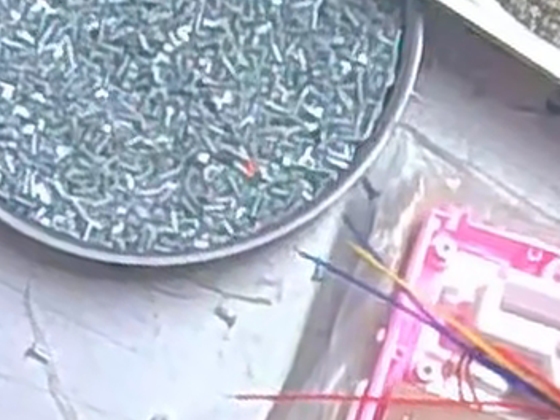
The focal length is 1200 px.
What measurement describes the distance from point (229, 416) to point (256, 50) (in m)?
0.097

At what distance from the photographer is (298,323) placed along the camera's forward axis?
31.8cm

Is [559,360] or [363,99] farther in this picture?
[363,99]

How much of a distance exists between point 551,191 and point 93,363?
0.131 meters

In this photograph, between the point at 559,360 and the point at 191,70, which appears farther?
the point at 191,70

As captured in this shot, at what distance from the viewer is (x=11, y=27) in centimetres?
31.2

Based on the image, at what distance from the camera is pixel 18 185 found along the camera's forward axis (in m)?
0.302

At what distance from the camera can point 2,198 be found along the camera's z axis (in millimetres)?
301

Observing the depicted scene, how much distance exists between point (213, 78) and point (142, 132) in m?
0.024

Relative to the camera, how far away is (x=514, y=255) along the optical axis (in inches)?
11.37

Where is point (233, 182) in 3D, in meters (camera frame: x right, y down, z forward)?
(-0.012, -0.007, 0.311)

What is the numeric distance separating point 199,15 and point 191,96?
2.3 centimetres

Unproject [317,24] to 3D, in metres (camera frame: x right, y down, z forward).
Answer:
(0.010, -0.050, 0.321)

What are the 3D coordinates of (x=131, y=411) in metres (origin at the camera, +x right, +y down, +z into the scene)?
(-0.039, 0.052, 0.312)

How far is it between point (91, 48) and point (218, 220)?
58 mm

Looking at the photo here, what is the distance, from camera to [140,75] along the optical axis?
31.8 centimetres

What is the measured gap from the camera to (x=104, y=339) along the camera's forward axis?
31.5cm

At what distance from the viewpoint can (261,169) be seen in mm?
312

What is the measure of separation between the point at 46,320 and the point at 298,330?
0.067 metres

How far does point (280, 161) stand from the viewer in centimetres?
31.4

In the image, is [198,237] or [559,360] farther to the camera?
[198,237]
